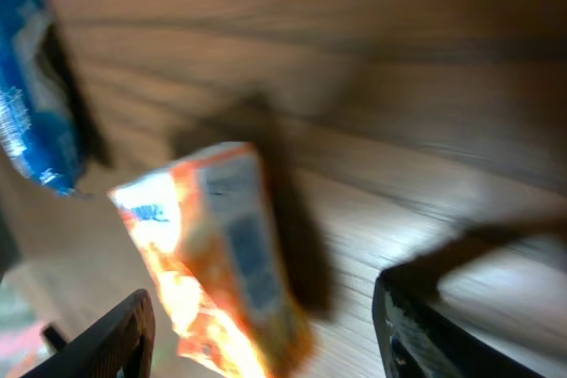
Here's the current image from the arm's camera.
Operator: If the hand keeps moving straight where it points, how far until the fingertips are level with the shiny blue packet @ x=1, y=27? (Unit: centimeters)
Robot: 8 cm.
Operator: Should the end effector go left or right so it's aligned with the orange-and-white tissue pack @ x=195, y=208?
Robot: Left.
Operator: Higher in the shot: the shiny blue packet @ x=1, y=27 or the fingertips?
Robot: The shiny blue packet @ x=1, y=27.
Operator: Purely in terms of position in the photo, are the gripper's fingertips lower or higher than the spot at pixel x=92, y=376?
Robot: Higher.
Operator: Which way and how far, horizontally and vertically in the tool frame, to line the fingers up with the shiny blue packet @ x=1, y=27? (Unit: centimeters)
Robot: Left 11 cm, up 7 cm.
